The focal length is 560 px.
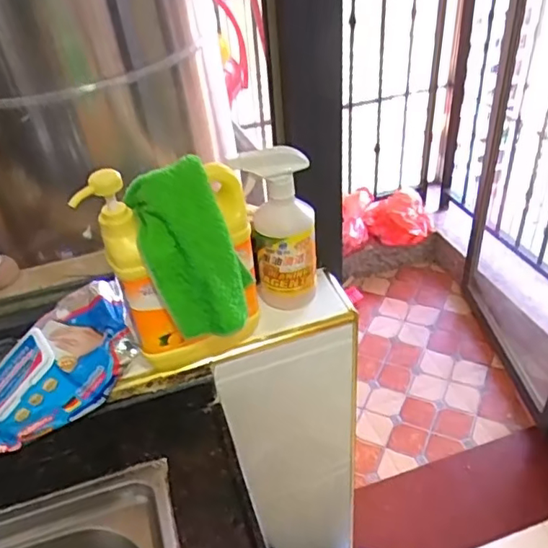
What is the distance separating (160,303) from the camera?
1.910 feet

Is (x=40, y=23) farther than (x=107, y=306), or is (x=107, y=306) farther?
(x=40, y=23)

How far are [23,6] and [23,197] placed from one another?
27.8cm

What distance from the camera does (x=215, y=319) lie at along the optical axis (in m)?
0.583

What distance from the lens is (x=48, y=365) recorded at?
2.025ft

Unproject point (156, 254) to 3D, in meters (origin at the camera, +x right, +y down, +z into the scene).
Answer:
(-0.117, -0.019, 0.560)

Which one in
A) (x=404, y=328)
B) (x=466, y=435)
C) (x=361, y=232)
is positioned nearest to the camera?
(x=466, y=435)

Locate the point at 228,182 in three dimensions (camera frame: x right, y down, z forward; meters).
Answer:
(-0.046, -0.092, 0.572)

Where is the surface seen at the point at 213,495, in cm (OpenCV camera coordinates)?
(-6.5, 23.5, 59.2)

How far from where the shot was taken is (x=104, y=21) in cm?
84.1

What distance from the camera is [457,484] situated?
4.923 feet

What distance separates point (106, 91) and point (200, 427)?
530 mm

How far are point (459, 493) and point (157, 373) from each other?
1.146 m

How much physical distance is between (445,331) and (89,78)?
1.571m

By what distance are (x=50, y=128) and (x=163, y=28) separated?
0.777 ft

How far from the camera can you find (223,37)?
1635 mm

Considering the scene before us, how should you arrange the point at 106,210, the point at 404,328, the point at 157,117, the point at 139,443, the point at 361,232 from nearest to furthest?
1. the point at 106,210
2. the point at 139,443
3. the point at 157,117
4. the point at 404,328
5. the point at 361,232

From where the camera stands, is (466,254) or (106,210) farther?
(466,254)

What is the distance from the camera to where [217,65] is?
1.017 meters

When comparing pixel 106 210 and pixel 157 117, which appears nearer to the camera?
pixel 106 210

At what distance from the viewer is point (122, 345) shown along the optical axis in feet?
2.034

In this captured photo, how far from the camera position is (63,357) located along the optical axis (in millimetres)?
623

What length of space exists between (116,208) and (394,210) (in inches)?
77.27
